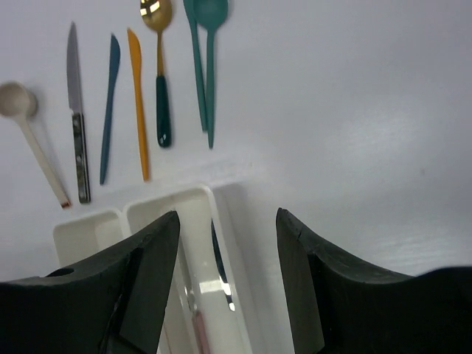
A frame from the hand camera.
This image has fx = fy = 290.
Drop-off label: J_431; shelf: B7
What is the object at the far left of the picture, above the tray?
A beige spoon.
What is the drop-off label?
J_431
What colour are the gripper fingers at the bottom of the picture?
The gripper fingers are black.
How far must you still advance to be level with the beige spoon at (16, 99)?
Moving straight along its axis, the tool tip reaches the level of the beige spoon at (16, 99) after 0.250 metres.
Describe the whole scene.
Several utensils, including spoons and knives in different colours, are laid out on a pale surface. Below them is a white tray with compartments that already holds some utensils. A pair of dark gripper fingers reaches in from the bottom edge.
